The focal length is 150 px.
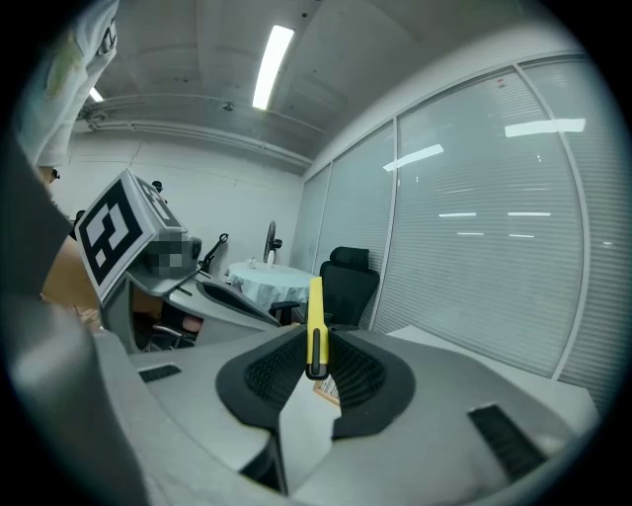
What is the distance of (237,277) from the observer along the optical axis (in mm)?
1200

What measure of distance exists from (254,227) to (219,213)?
73.3 cm

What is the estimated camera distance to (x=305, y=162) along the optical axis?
9.018ft

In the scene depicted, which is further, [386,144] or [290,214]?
[290,214]

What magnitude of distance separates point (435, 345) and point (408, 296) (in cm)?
33.9

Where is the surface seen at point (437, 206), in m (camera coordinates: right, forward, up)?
(0.704, 0.707, 0.259)

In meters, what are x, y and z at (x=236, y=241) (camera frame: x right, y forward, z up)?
(-1.532, 2.659, 0.173)

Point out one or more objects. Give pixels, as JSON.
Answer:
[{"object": "knife", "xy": [314, 331]}]

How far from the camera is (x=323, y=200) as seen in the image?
205.5 cm

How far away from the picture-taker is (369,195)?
125.4 cm

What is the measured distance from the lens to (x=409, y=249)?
0.860m

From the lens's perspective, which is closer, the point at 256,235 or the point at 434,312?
the point at 434,312

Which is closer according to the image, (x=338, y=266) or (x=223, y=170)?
(x=338, y=266)

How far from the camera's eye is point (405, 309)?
0.812m

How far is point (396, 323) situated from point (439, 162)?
1058 millimetres

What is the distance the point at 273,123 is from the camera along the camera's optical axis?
2.276 m

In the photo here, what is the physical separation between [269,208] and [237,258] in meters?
1.169

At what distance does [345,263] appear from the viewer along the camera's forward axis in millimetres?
1221
